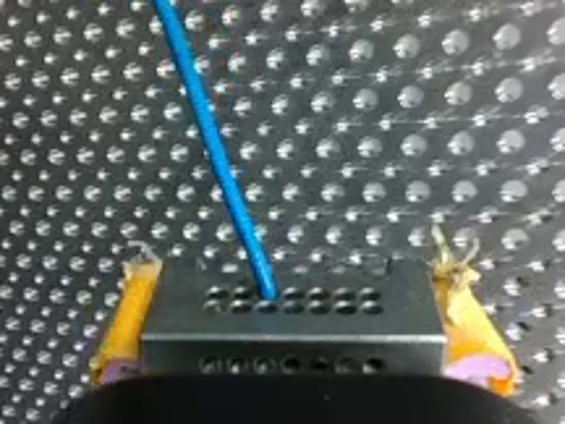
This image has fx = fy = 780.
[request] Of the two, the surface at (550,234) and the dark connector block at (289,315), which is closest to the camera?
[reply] the dark connector block at (289,315)
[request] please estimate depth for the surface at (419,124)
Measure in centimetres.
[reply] 32.7 cm
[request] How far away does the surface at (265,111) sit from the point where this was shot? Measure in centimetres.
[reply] 36.0 cm
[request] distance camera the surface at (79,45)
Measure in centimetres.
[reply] 39.9 cm
